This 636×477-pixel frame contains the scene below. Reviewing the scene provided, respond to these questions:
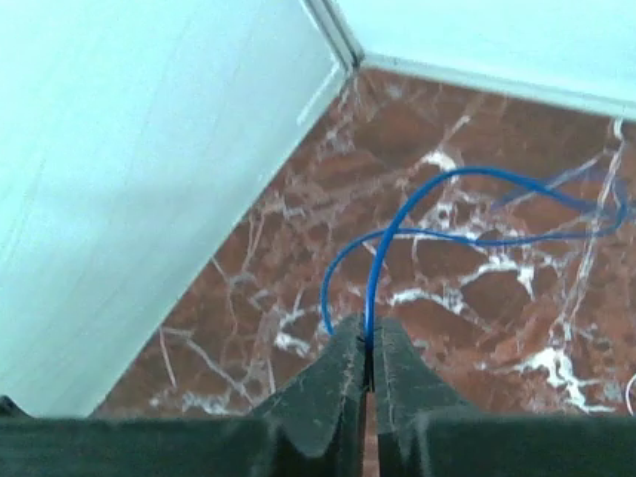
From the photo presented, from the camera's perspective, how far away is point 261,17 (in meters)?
0.81

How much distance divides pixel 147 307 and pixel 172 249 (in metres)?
0.09

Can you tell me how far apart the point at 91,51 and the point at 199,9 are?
5.77 inches

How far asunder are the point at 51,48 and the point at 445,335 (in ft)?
1.69

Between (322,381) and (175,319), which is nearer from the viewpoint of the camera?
(322,381)

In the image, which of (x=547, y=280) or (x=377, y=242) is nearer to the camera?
(x=547, y=280)

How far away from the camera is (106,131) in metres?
0.72

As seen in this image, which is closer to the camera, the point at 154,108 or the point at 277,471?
the point at 277,471

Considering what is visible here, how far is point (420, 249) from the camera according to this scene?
0.66 meters

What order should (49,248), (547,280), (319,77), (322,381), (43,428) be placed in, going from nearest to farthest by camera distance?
(43,428) < (322,381) < (547,280) < (49,248) < (319,77)

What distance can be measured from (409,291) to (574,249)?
0.587 ft

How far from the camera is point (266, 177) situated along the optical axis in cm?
87.4

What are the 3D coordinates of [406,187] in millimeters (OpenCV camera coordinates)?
(111, -63, 718)

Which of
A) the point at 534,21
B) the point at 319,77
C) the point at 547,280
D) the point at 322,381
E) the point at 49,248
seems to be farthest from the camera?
the point at 319,77

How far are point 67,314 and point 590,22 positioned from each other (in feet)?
2.31

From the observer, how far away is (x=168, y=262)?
84.1cm

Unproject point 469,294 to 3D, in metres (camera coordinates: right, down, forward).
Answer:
(0.160, 0.059, 0.601)

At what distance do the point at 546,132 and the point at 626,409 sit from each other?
33.2 cm

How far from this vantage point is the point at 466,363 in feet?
1.84

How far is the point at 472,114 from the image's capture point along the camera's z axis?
2.395ft

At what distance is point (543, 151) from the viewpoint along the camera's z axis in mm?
648

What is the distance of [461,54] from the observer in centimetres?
76.3

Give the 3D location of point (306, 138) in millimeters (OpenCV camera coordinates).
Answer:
(-15, -145, 858)
